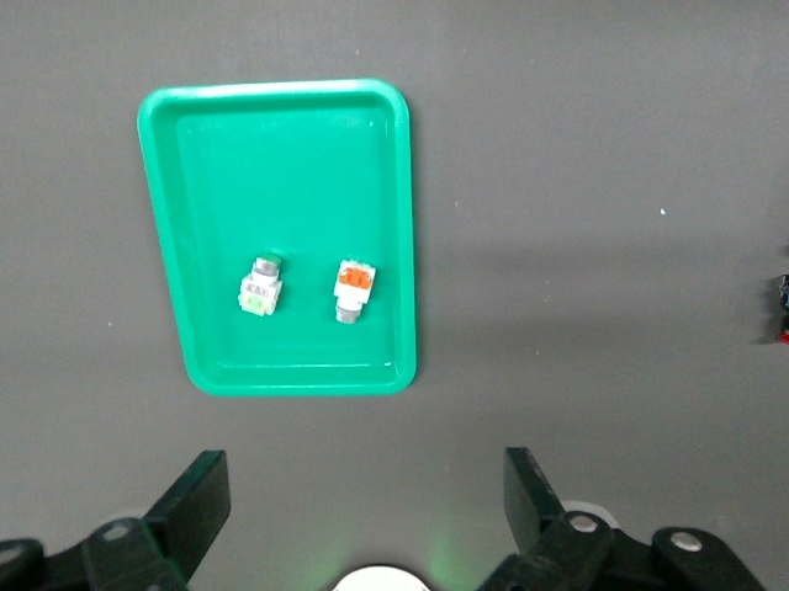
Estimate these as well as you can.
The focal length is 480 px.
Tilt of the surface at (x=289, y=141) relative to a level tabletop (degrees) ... 0
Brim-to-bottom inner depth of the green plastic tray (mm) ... 28
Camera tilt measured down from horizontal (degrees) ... 71
